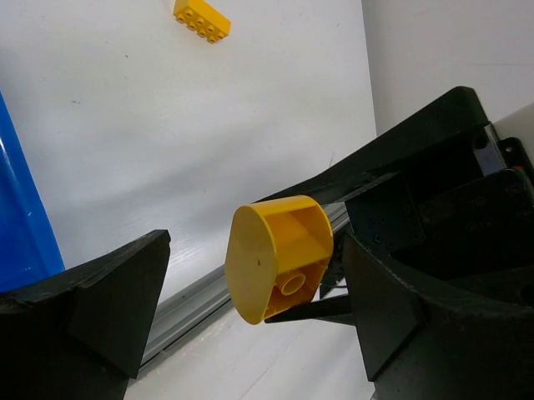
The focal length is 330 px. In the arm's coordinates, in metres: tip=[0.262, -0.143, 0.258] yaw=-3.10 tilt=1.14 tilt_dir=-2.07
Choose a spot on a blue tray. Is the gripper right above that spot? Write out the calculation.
Blue tray: at (25, 264)
Going straight down, the gripper lands at: (253, 239)
Offset right in the picture ≈ -0.040 m
Offset up in the picture ≈ -0.037 m
Picture right, in the arm's axes = (cos(yaw), sin(yaw)) = (cos(-3.10), sin(-3.10)) = (-0.999, -0.042)
Picture up, in the arm's axes = (-sin(yaw), cos(yaw)) = (0.042, -0.999)
Move = offset right × picture right + offset up × picture up = -0.040 × (-0.999, -0.042) + (-0.037) × (0.042, -0.999) = (0.038, 0.039) m
Target = tip + move = (0.262, -0.143) + (0.038, 0.039) = (0.300, -0.104) m
Length of the move = √(0.038² + 0.039²) = 0.054 m
Lined up (within 0.02 m)? 0.054 ≥ 0.02, so no
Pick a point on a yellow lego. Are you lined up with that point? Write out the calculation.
Yellow lego: at (201, 17)
Going straight down, the gripper lands at: (253, 239)
Offset right in the picture ≈ 0.124 m (as if seen from straight overhead; perspective puts the point's pixel left of the landing spot)
Offset up in the picture ≈ 0.240 m
Picture right, in the arm's axes = (cos(yaw), sin(yaw)) = (cos(-3.10), sin(-3.10)) = (-0.999, -0.042)
Picture up, in the arm's axes = (-sin(yaw), cos(yaw)) = (0.042, -0.999)
Move = offset right × picture right + offset up × picture up = 0.124 × (-0.999, -0.042) + 0.240 × (0.042, -0.999) = (-0.114, -0.245) m
Target = tip + move = (0.262, -0.143) + (-0.114, -0.245) = (0.148, -0.388) m
Length of the move = √((-0.114)² + (-0.245)²) = 0.270 m
Lined up (within 0.02 m)? 0.270 ≥ 0.02, so no
